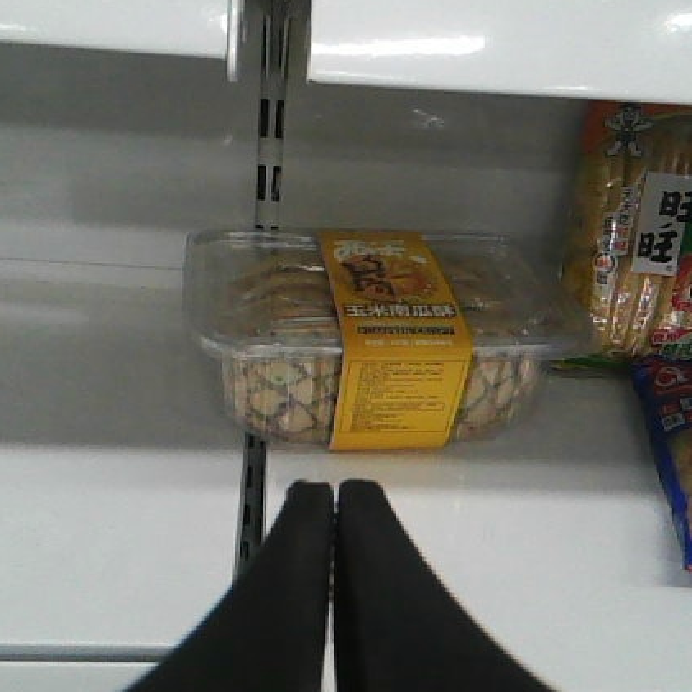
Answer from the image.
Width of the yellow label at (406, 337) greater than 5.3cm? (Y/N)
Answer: Y.
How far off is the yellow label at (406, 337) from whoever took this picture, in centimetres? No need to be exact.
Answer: 45
